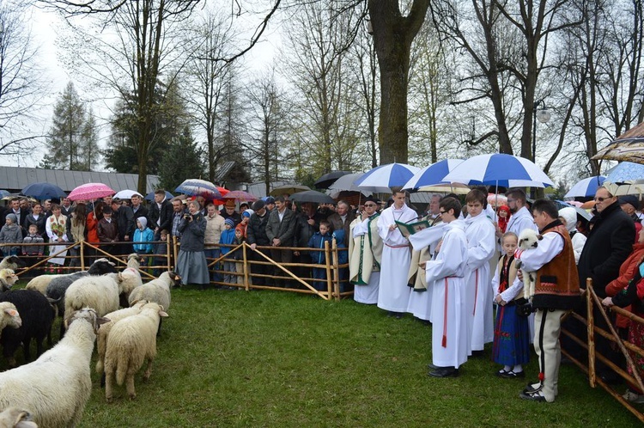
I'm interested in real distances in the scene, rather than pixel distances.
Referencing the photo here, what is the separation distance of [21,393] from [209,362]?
2.95 meters

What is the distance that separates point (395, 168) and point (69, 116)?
41.8m

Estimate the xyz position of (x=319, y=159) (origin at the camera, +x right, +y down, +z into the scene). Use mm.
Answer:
(-116, -2944, 26078)

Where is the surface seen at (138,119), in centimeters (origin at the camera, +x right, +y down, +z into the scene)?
(-745, -382, 1964)

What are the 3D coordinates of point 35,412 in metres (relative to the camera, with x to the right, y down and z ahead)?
(-2.14, 1.48, 3.61)

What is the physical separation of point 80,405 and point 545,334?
4.39m

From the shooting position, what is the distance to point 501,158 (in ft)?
23.5

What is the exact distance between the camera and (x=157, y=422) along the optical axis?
470 cm

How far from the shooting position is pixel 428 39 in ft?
83.3

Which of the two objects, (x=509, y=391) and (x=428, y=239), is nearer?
(x=509, y=391)

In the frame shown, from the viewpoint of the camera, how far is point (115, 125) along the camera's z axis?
20.6 metres

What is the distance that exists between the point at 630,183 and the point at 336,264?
262 inches

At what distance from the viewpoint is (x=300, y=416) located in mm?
4797

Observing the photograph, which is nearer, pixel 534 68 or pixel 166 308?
pixel 166 308

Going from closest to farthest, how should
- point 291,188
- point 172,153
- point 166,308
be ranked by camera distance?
1. point 166,308
2. point 291,188
3. point 172,153

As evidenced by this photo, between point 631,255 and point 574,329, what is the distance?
141cm

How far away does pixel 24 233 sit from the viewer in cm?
1319

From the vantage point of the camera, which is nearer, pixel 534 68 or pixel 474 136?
pixel 534 68

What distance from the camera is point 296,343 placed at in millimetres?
7055

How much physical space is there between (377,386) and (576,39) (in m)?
20.5

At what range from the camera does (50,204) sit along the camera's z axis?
13758 millimetres

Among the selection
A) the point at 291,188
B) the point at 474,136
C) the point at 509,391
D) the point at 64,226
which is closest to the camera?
the point at 509,391

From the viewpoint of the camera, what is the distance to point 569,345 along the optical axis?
5965 millimetres
